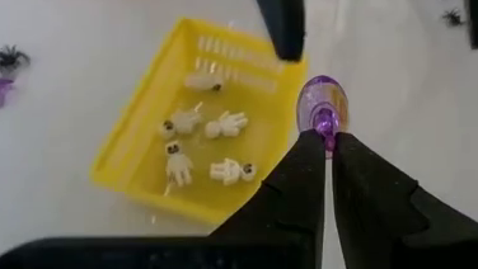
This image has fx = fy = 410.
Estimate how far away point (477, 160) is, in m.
0.382
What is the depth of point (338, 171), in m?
0.090
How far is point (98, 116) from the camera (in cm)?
32.9
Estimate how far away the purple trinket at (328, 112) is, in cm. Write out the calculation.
Real size ≈ 1.6 cm
Opposite edges: (300, 95), (348, 125)
Size in the image = √((348 − 300)² + (125 − 95)²) = 57 px
Depth = focal length × real size / size in the image = 410 × 1.6 / 57 = 11.5 cm
